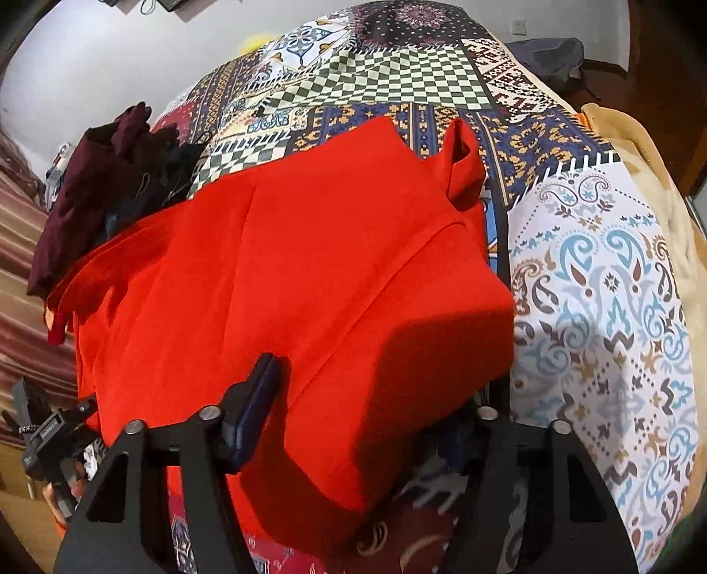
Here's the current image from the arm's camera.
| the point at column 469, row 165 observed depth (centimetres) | 14.2 |
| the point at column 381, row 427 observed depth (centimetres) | 8.5 |
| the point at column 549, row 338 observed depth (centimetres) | 8.5 |
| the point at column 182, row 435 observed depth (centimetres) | 6.4 |
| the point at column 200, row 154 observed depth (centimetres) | 30.3 |
